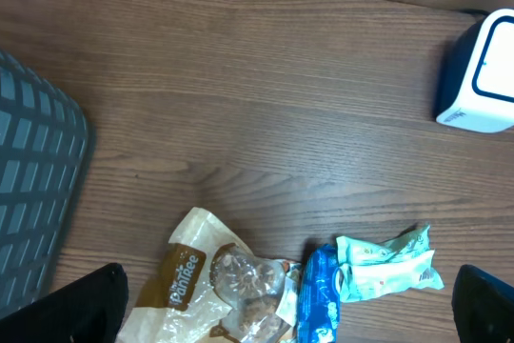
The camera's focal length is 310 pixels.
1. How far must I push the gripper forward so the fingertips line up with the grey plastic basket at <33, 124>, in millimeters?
Estimated 186 mm.
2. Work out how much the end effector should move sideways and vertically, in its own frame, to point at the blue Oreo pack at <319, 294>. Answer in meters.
The gripper should go 0.038 m right and 0.207 m down.
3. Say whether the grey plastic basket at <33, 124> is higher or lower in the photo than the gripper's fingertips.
The grey plastic basket at <33, 124> is higher in the photo.
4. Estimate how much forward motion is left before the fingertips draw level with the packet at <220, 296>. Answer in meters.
Around 0.180 m to go.
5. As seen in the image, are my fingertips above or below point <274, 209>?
The fingertips appear below point <274, 209> in the image.
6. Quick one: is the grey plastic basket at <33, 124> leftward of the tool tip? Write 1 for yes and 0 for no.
1
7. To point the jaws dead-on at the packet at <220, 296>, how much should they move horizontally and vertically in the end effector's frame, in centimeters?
Aligning the claw with the packet at <220, 296> in the gripper's own frame takes 7.5 cm left and 20.8 cm down.
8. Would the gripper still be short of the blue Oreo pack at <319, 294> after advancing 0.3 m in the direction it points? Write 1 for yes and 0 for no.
0
